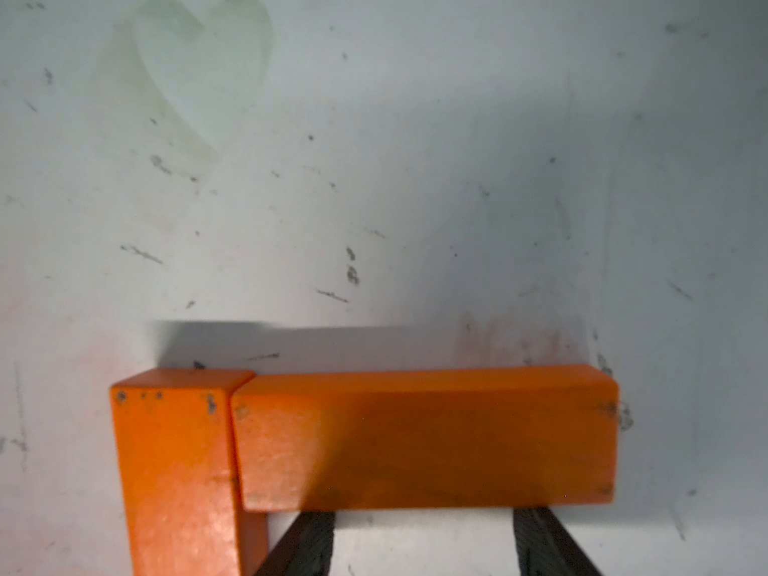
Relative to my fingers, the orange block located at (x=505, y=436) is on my right.
